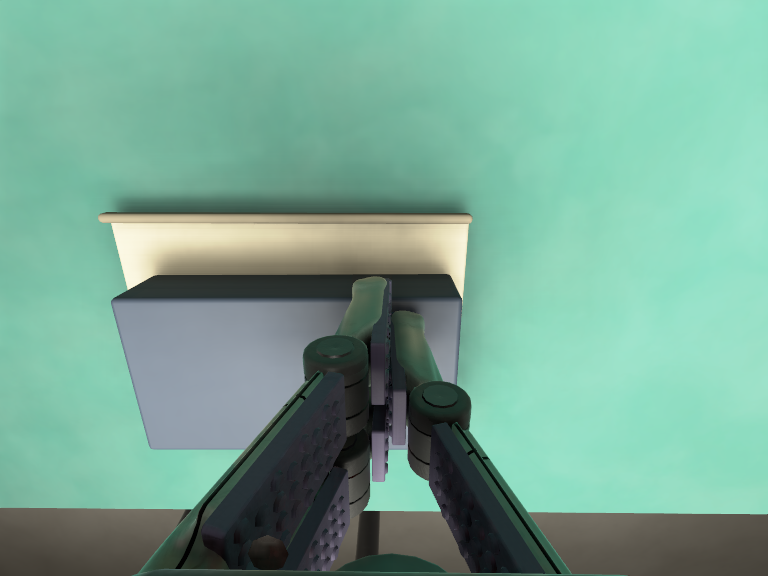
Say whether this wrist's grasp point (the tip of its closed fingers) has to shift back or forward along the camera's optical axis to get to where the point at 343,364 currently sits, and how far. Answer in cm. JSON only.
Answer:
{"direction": "back", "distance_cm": 4.8}

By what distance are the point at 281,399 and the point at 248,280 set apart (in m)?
0.050

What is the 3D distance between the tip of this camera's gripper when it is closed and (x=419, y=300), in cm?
2.4

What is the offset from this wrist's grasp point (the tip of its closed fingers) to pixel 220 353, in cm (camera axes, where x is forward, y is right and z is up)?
(1.9, -6.4, -0.3)

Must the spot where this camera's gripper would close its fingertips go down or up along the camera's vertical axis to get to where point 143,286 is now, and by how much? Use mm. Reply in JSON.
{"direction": "up", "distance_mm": 23}

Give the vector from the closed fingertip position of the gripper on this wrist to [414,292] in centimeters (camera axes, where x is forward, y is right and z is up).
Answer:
(1.6, 1.0, 2.1)

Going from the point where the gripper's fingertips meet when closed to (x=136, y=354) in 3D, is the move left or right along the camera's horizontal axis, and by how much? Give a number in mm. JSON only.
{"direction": "left", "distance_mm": 97}

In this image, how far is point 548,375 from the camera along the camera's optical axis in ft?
0.637

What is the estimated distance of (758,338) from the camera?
0.186m

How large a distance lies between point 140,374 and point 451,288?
0.415ft

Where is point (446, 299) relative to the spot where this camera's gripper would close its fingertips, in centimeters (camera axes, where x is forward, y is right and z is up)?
(1.1, 2.1, 1.8)

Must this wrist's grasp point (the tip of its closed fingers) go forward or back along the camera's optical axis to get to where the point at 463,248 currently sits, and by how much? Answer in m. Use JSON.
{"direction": "forward", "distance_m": 0.034}

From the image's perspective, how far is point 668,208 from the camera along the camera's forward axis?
0.539ft

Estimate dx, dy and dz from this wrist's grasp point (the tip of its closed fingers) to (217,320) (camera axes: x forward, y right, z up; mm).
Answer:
(14, -63, 10)

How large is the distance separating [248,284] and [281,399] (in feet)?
0.158

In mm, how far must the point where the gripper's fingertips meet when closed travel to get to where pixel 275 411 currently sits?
60

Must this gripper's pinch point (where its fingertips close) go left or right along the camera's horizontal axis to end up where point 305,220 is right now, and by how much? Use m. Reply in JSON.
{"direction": "left", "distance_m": 0.033}

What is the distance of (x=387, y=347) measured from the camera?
0.313 ft

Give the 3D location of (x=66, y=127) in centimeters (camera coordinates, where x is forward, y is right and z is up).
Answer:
(15.5, -12.6, 6.4)

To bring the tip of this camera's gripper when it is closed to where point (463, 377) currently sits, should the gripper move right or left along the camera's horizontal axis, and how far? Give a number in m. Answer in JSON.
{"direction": "right", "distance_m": 0.038}
